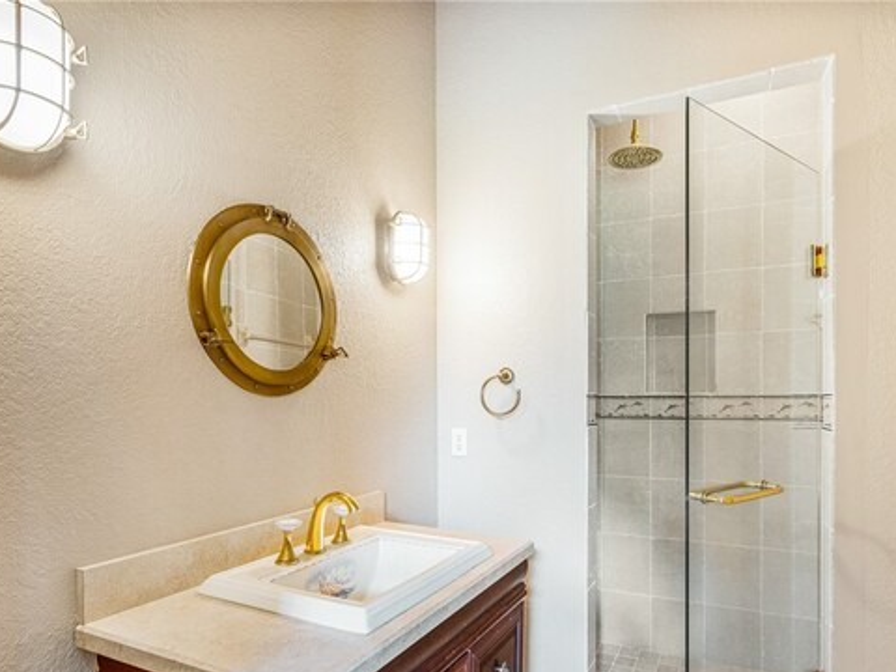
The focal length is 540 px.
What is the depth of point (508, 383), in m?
2.051
